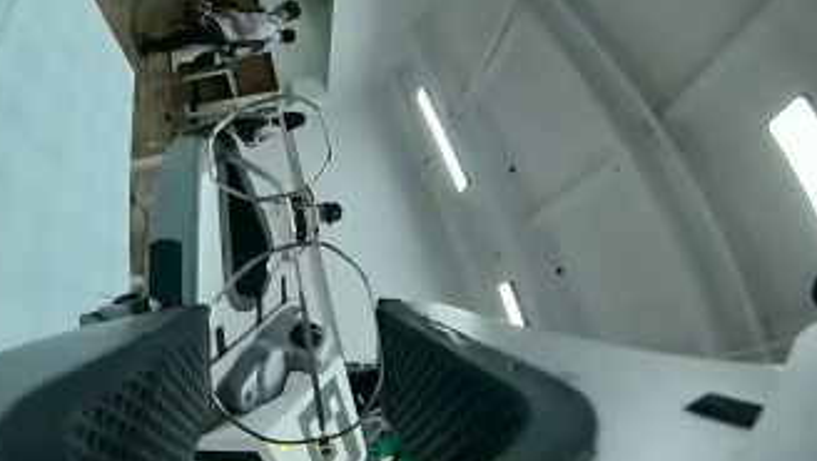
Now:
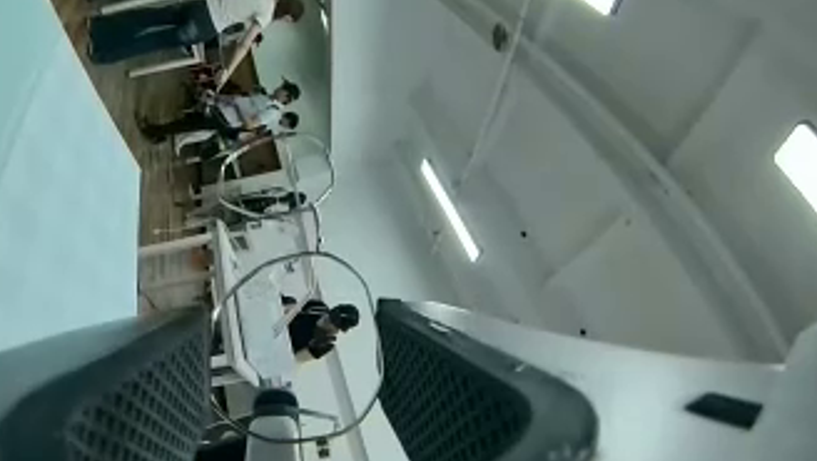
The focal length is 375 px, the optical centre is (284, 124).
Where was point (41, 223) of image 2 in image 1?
[31, 113]
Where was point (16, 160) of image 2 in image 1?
[6, 49]
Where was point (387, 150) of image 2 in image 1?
[385, 77]
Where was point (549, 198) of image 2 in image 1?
[541, 136]
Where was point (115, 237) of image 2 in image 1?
[107, 139]
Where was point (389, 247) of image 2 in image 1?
[380, 178]
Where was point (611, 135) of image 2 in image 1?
[610, 81]
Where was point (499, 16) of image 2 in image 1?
out of view
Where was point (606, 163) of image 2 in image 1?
[602, 108]
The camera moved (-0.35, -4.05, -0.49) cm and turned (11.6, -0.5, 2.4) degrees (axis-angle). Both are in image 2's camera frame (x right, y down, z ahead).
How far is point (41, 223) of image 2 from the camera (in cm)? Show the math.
Same point in image 1: (31, 113)
Lens distortion: too large to triangulate
Depth ≈ 42.4 cm
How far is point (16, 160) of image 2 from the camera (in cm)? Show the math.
Same point in image 1: (6, 49)
Lens distortion: too large to triangulate
Depth ≈ 40.5 cm
